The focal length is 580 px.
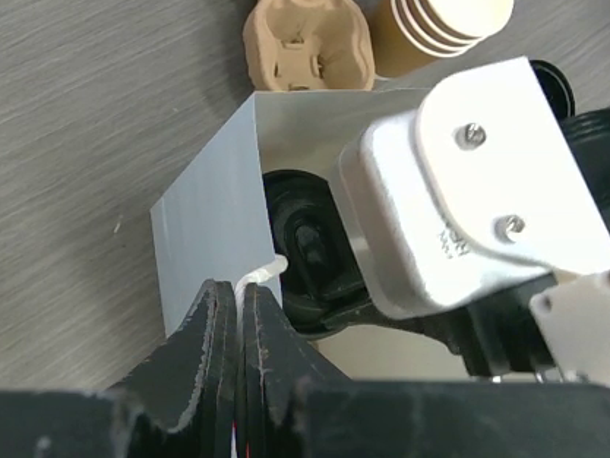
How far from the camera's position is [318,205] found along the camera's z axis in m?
0.294

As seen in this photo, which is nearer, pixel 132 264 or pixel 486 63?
pixel 132 264

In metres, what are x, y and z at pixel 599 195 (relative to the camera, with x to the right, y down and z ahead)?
(0.085, -0.010, 0.175)

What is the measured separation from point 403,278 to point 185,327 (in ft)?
0.146

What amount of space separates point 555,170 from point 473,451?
0.103m

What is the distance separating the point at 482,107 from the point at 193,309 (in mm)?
73

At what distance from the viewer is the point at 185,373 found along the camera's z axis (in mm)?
84

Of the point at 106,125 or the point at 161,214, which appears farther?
the point at 106,125

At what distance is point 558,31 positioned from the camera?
26.98 inches

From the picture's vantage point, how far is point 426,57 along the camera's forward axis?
0.497 metres

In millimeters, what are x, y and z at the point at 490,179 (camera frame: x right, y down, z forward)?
(37, -10, 119)

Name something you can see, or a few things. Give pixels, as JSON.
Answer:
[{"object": "bag", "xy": [214, 207]}]

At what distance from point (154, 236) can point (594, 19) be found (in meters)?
0.595

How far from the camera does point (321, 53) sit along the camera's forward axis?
1.691ft

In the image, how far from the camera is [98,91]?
0.452 meters

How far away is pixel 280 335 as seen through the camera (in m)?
0.103

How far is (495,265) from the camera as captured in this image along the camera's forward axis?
0.117 m

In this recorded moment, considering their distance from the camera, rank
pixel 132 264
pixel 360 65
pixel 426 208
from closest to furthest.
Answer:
pixel 426 208 → pixel 132 264 → pixel 360 65
